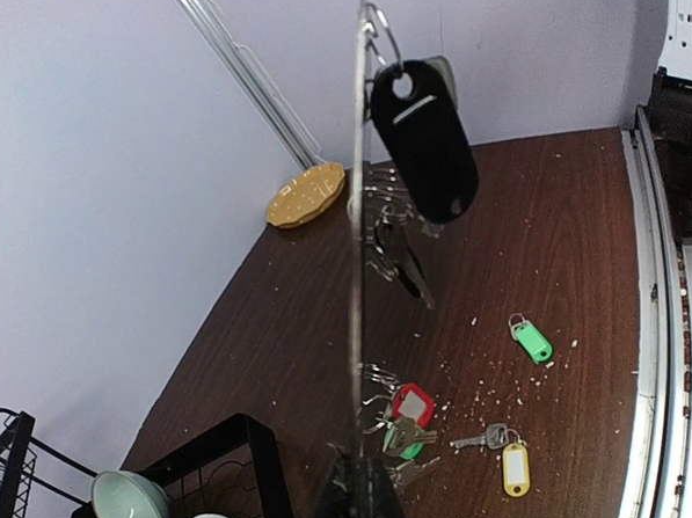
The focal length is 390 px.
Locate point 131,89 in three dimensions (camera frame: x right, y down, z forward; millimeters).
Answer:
(-402, -320, 612)

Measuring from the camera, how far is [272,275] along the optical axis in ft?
2.300

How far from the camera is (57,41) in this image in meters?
0.486

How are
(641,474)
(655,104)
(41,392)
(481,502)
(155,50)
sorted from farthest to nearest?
(155,50), (41,392), (655,104), (481,502), (641,474)

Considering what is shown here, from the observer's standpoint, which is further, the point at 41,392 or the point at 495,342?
the point at 41,392

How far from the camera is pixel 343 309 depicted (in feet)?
1.770

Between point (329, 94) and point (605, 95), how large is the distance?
530 millimetres

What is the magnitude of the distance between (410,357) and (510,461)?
16.9 cm

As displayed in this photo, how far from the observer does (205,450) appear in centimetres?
42.0

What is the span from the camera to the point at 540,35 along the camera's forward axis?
0.473m

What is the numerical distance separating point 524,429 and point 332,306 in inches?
12.74

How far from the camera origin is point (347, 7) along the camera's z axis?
594mm

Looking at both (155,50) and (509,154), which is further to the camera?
(155,50)

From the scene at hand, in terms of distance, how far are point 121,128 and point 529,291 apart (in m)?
0.698

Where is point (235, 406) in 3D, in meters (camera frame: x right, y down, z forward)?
(-0.158, 0.208, 0.514)

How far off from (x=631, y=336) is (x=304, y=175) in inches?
29.18

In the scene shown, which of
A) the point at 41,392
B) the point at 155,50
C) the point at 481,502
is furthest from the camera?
the point at 155,50

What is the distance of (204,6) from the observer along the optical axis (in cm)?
68.7

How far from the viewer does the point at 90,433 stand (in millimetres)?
523

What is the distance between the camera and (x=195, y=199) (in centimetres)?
72.1

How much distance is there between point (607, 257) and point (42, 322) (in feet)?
2.593

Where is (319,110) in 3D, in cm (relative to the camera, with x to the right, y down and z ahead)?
(-5.9, -32.6, 81.6)

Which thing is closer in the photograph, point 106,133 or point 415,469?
point 415,469
